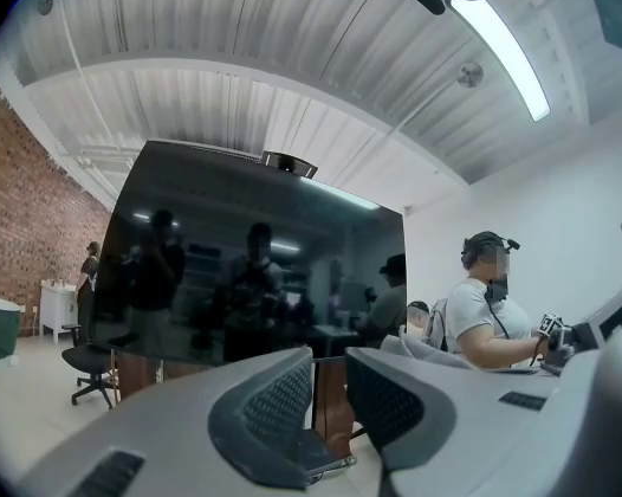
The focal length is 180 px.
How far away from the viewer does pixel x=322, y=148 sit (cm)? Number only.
208.2
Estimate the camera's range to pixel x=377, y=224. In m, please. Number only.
0.903
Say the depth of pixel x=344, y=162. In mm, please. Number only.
2269
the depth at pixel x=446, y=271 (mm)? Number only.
2159
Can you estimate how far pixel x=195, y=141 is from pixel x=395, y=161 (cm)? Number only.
266.3
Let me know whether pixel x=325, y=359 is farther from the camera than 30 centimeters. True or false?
True
